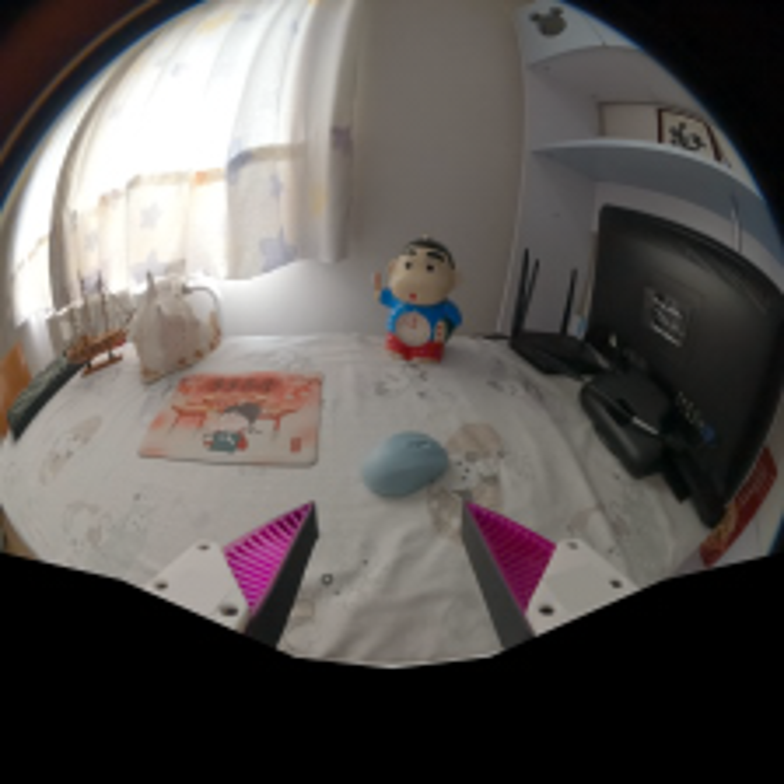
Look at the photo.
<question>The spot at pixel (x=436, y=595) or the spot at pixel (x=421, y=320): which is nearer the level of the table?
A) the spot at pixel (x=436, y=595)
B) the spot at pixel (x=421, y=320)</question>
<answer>A</answer>
